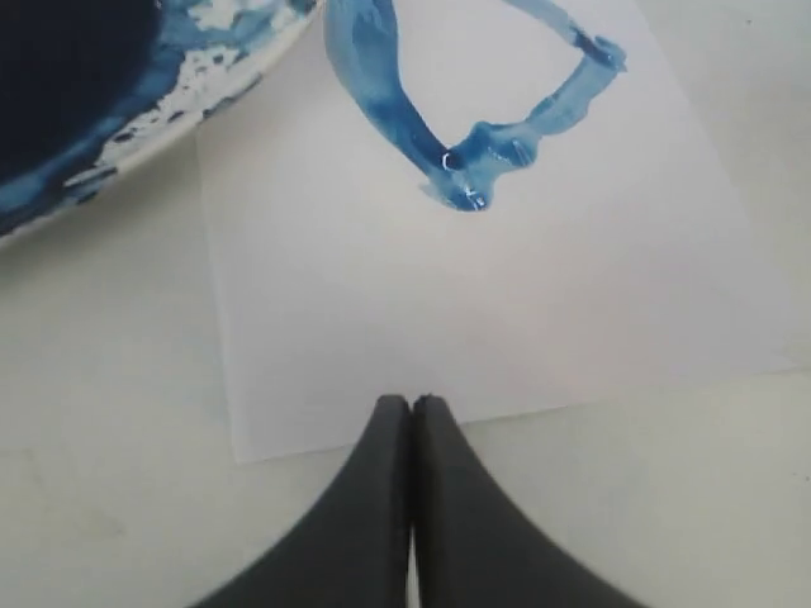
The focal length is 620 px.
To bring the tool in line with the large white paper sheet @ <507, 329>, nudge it right.
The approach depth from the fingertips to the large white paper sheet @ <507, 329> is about 7 cm.
